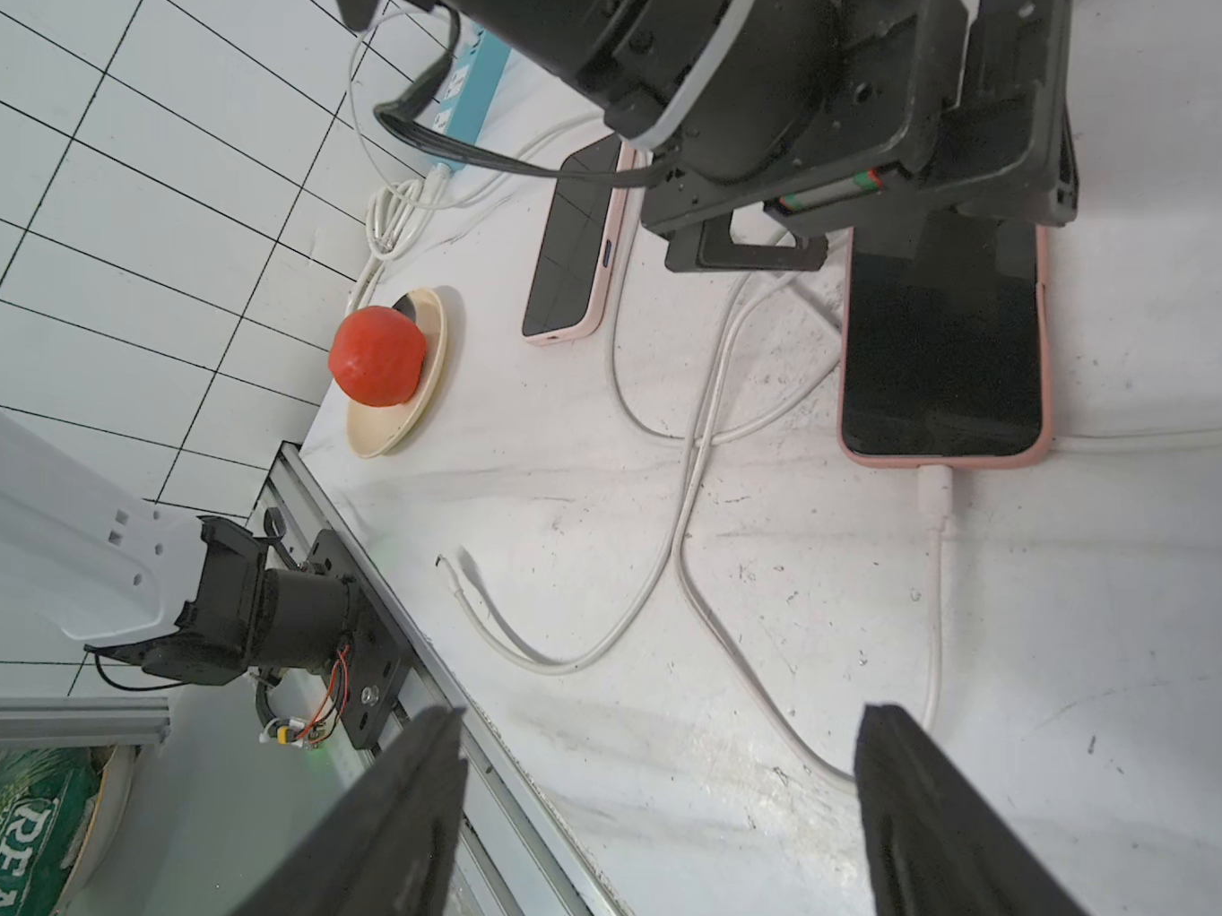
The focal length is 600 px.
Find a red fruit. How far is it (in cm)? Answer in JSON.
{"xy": [377, 345], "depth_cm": 49.0}
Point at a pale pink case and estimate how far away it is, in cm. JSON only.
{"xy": [1028, 457], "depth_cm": 20.6}
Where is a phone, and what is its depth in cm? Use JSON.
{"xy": [945, 331], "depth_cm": 23.6}
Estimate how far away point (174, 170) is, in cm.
58.3
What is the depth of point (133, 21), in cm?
53.8
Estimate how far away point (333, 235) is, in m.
0.69
